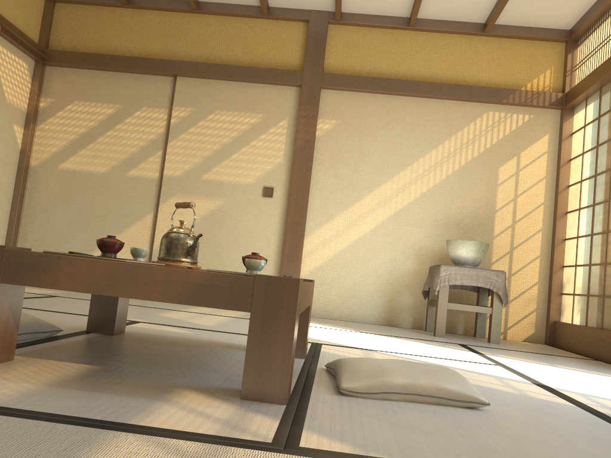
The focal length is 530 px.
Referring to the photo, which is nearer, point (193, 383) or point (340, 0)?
point (193, 383)

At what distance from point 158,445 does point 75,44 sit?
538 cm

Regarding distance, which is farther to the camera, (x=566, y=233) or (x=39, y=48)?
(x=39, y=48)

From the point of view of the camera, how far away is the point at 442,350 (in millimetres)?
3321

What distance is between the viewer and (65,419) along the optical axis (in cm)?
112

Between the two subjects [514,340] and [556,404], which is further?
[514,340]

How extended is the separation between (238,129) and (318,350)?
3.13 metres

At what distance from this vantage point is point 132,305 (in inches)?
160

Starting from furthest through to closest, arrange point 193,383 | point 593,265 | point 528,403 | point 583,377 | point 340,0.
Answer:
point 340,0 > point 593,265 > point 583,377 > point 528,403 > point 193,383

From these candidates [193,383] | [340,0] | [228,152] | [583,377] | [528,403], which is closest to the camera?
[193,383]

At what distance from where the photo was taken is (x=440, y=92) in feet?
16.7

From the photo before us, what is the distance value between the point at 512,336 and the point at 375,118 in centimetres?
242

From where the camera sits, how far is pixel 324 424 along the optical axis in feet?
4.31

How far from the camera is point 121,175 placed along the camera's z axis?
5.29m

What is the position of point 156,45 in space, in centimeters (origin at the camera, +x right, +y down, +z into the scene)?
(-152, -186, 537)

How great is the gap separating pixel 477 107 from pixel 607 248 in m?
1.82

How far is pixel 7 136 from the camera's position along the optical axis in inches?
199

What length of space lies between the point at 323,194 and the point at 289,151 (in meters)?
0.54

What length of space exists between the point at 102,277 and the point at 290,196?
359 centimetres

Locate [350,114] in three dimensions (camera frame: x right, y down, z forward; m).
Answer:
(0.44, -1.12, 5.18)

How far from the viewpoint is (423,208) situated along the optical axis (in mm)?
5051

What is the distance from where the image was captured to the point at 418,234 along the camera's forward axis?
503 centimetres

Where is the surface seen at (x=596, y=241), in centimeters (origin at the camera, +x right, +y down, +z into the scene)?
(235, 10, 427)
